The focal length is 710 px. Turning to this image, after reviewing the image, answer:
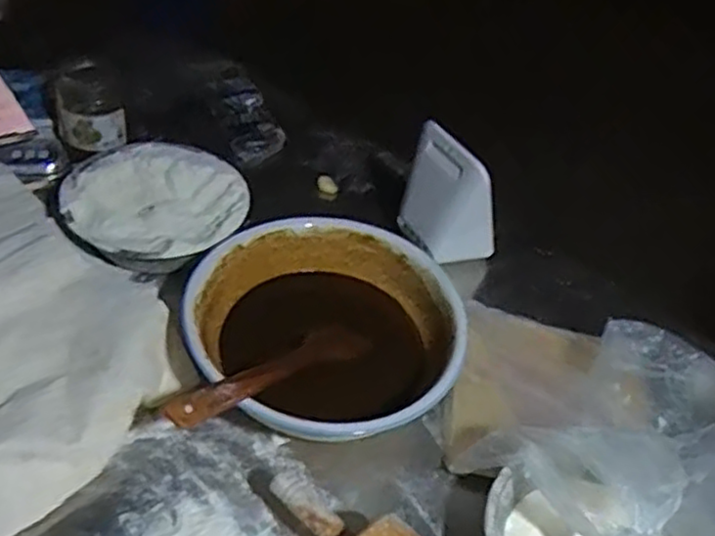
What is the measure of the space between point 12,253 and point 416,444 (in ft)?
1.398

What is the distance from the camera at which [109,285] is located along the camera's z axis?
2.214 ft

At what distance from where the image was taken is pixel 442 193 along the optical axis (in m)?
0.768

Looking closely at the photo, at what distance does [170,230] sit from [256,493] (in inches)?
11.42

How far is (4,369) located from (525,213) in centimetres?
61.4

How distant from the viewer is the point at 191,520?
57.0 centimetres

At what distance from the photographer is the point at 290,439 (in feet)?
2.083

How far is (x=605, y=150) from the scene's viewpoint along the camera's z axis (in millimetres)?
888

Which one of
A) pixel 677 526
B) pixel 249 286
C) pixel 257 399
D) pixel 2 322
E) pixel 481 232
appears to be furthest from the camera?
pixel 481 232

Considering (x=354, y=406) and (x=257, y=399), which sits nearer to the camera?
(x=257, y=399)

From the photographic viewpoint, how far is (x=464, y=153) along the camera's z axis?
2.434ft

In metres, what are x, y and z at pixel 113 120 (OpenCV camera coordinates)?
(-0.280, -0.169, 0.821)

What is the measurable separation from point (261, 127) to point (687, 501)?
648 mm

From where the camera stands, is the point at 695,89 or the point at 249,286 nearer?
the point at 249,286

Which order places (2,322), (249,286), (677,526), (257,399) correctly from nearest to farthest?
(677,526) → (257,399) → (2,322) → (249,286)

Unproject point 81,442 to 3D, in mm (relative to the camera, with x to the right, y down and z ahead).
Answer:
(-219, 138, 567)

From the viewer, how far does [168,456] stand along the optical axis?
61.1cm

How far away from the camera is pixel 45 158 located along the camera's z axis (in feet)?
2.778

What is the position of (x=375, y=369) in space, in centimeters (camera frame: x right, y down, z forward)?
(1.6, 9.3, 65.9)

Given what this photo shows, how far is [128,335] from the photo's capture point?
0.629m

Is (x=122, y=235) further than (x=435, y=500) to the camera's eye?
Yes

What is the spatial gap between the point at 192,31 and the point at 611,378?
695 millimetres

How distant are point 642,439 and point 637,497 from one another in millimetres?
76
